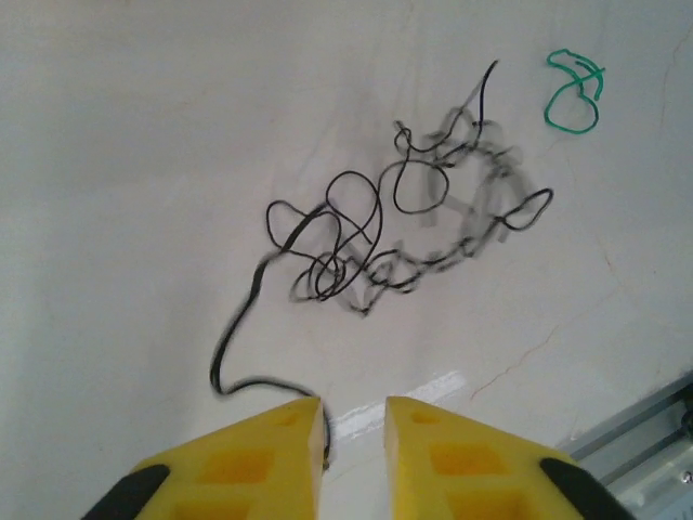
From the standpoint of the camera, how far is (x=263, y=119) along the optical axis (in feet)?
0.873

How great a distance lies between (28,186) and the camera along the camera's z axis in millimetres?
221

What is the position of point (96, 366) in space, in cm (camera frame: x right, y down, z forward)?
(-13.3, 5.7, 22.4)

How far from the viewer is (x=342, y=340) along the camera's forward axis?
27.1cm

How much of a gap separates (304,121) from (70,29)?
0.138 m

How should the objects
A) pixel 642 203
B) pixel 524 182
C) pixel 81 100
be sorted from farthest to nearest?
pixel 642 203 > pixel 524 182 > pixel 81 100

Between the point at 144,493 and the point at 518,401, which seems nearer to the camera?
the point at 144,493

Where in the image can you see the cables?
(444,251)

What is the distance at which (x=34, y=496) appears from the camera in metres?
0.210

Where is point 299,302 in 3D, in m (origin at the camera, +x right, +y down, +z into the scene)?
(-0.029, 0.027, 0.263)

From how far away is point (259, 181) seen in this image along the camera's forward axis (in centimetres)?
26.2

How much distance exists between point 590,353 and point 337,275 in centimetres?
22.2

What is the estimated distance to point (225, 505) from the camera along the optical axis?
6.0cm

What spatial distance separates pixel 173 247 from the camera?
24.2 centimetres

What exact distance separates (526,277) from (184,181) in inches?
9.90

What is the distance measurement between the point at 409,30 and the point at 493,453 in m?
0.312

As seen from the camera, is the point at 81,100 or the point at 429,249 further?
the point at 429,249

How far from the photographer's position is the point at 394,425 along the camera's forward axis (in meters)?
0.076
